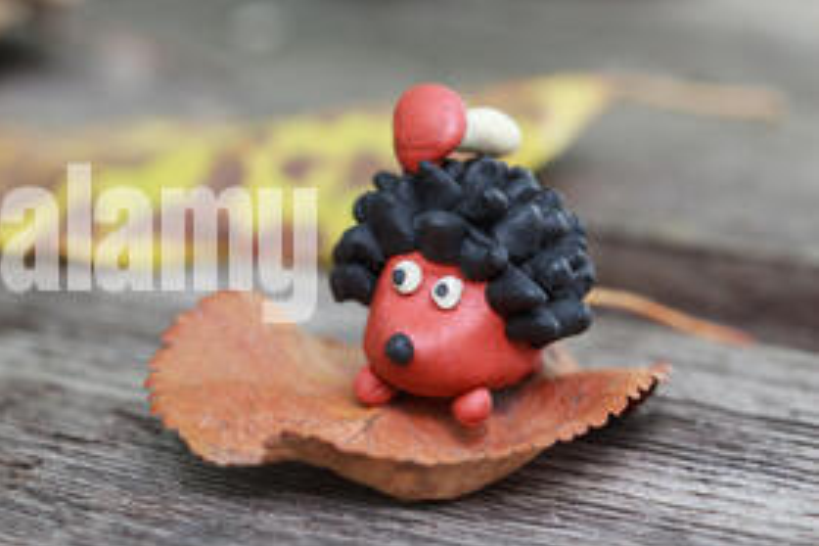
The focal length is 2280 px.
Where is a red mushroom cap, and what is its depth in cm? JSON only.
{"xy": [427, 124], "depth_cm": 25.9}
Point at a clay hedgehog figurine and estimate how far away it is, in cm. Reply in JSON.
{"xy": [459, 262], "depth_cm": 25.9}
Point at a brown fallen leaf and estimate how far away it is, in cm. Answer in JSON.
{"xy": [347, 438], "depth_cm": 25.1}
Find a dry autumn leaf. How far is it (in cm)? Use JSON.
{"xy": [248, 154], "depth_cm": 32.9}
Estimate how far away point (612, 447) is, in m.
0.262
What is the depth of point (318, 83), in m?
0.393
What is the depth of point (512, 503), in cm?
25.2
